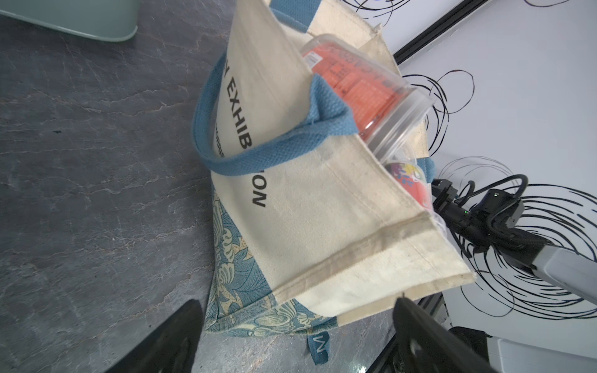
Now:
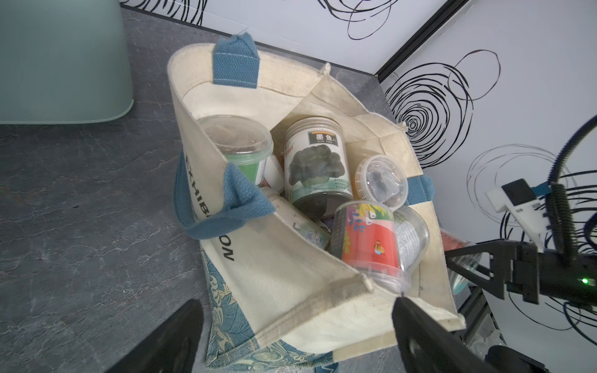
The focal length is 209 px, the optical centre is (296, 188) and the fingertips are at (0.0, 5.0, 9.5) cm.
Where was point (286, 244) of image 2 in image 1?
[351, 178]
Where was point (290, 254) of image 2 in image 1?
[348, 193]
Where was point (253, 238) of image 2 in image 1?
[304, 174]
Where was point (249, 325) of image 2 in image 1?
[266, 281]
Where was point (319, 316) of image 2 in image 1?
[362, 261]
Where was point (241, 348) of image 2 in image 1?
[252, 307]
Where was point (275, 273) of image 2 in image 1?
[317, 217]
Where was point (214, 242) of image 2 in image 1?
[239, 188]
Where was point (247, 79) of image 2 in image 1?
[301, 19]
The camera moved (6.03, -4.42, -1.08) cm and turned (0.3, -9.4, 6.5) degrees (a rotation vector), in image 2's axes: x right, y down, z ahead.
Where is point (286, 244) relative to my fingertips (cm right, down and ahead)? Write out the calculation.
In image 1: (351, 178)
Lens distortion: small
Without the rotation = (351, 178) rotated by (-0.3, 9.4, -6.5) degrees = (388, 170)
Shift in x = 388 − 286 = 102 px
Pixels from centre = 388 − 296 = 92 px
Depth = (focal length × move right − pixels from centre × move ahead) ÷ shift = (209 × 6.03 − 92 × (-1.08)) ÷ 102 = (1260.27 − (-99.36)) ÷ 102 = 1359.63 ÷ 102 = 13.3 cm
Right of the camera ≈ -0.6 cm
Down from the camera ≈ 3.3 cm
From the fingertips = (right, down, depth) − fingertips = (-0.6, 3.3, 13.3) − (0.0, 5.0, 9.5) = (-0.6, -1.7, 3.8) cm
Between the fingers? no
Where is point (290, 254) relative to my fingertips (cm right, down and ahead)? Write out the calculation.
In image 1: (348, 193)
Lens distortion: small
Without the rotation = (348, 193) rotated by (-0.3, 9.4, -6.5) degrees = (387, 186)
Shift in x = 387 − 290 = 97 px
Pixels from centre = 387 − 296 = 91 px
Depth = (focal length × move right − pixels from centre × move ahead) ÷ shift = (209 × 6.03 − 91 × (-1.08)) ÷ 97 = (1260.27 − (-98.28)) ÷ 97 = 1358.55 ÷ 97 = 14.0 cm
Right of the camera ≈ -0.4 cm
Down from the camera ≈ 4.1 cm
From the fingertips = (right, down, depth) − fingertips = (-0.4, 4.1, 14.0) − (0.0, 5.0, 9.5) = (-0.4, -0.9, 4.5) cm
Between the fingers? no
